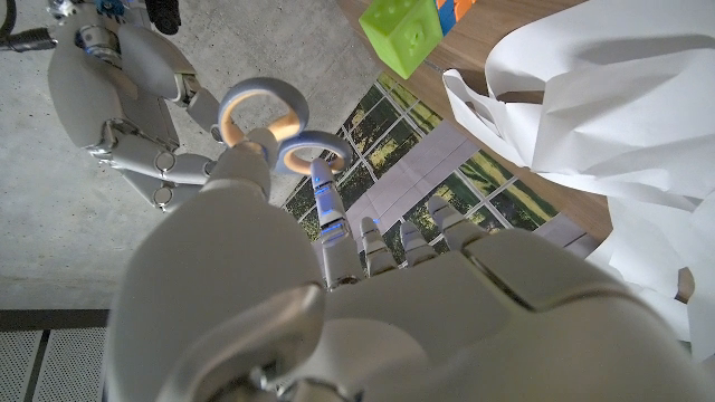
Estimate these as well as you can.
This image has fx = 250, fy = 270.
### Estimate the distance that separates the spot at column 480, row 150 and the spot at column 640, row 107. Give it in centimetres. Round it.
55cm

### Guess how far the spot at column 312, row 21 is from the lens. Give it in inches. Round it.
31in

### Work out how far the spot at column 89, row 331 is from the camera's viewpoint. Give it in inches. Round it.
42in

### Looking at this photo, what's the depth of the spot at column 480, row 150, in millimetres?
677mm

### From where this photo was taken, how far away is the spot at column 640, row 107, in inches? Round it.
6in

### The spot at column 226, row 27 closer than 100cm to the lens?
yes

